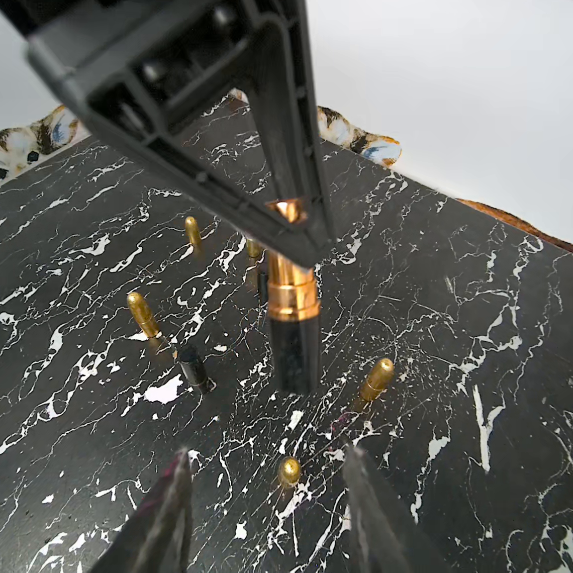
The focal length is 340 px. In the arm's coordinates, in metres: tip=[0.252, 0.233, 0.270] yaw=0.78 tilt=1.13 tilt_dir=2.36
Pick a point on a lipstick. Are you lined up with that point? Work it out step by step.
Lipstick: at (292, 329)
Spot straight below the gripper: (275, 529)
Error right in the image ≈ 0.007 m
Error up in the image ≈ 0.040 m
Image right, in the arm's axes = (cos(yaw), sin(yaw)) = (cos(0.78), sin(0.78)) = (0.711, 0.703)
Image up, in the arm's axes = (-sin(yaw), cos(yaw)) = (-0.703, 0.711)
Move = error right × image right + error up × image up = 0.007 × (0.711, 0.703) + 0.040 × (-0.703, 0.711) = (-0.023, 0.033) m
Goal = tip + move = (0.252, 0.233) + (-0.023, 0.033) = (0.229, 0.266) m
Distance to move = √((-0.023)² + 0.033²) = 0.040 m
Lined up (within 0.02 m)? 0.040 ≥ 0.02, so no
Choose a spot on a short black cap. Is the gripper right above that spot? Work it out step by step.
Short black cap: at (194, 370)
Spot straight below the gripper: (275, 529)
Error right in the image ≈ -0.076 m
Error up in the image ≈ 0.109 m
Image right, in the arm's axes = (cos(yaw), sin(yaw)) = (cos(0.78), sin(0.78)) = (0.711, 0.703)
Image up, in the arm's axes = (-sin(yaw), cos(yaw)) = (-0.703, 0.711)
Move = error right × image right + error up × image up = -0.076 × (0.711, 0.703) + 0.109 × (-0.703, 0.711) = (-0.131, 0.024) m
Goal = tip + move = (0.252, 0.233) + (-0.131, 0.024) = (0.121, 0.257) m
Distance to move = √((-0.131)² + 0.024²) = 0.133 m
Lined up (within 0.02 m)? 0.133 ≥ 0.02, so no
